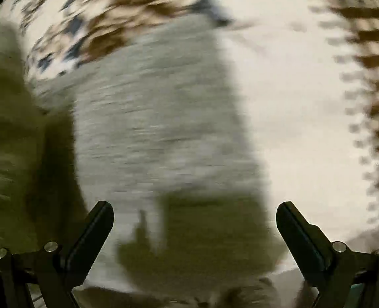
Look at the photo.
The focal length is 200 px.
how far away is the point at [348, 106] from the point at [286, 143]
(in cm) 8.3
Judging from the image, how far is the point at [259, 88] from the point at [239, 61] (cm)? 3.4
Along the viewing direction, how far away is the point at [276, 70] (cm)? 17.5
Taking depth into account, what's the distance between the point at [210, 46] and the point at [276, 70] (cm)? 7.3
